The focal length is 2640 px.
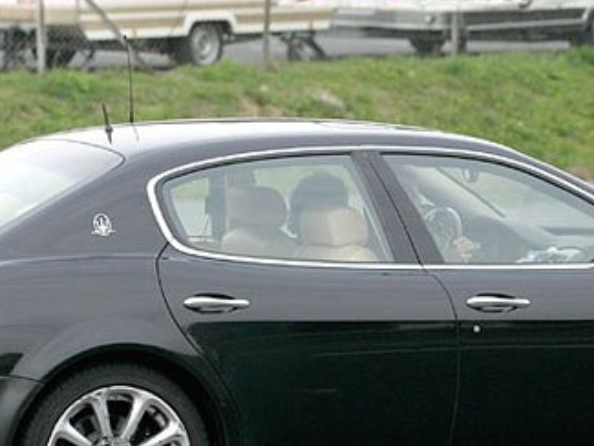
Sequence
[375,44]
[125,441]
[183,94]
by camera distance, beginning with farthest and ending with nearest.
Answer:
[375,44]
[183,94]
[125,441]

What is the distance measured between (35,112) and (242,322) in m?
15.3

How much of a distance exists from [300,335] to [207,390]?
364 millimetres

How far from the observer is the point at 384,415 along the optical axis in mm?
8765

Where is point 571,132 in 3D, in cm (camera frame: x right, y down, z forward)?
(269, -89, 2587)

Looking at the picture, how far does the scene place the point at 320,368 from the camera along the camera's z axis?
8.71m

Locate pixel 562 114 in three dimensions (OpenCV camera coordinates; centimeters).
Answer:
(263, -108, 2618)

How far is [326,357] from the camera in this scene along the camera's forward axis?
343 inches

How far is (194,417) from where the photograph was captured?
8579 millimetres

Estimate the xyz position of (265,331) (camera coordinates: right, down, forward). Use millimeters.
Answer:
(-102, 356, 8657)

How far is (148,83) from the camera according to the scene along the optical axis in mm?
24673

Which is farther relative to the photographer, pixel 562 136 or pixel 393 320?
pixel 562 136

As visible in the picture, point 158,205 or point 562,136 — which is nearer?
point 158,205

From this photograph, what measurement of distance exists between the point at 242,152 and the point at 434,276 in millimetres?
774

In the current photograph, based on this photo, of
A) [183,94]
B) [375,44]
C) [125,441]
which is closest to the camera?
[125,441]

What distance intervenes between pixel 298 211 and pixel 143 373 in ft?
2.70

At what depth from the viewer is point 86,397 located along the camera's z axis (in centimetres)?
843

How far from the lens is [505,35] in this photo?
29.3m

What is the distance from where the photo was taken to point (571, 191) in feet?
30.3

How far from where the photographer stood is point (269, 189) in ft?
29.3

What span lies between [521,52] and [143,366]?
66.5 feet

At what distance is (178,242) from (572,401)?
1459 millimetres

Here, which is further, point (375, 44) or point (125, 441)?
point (375, 44)
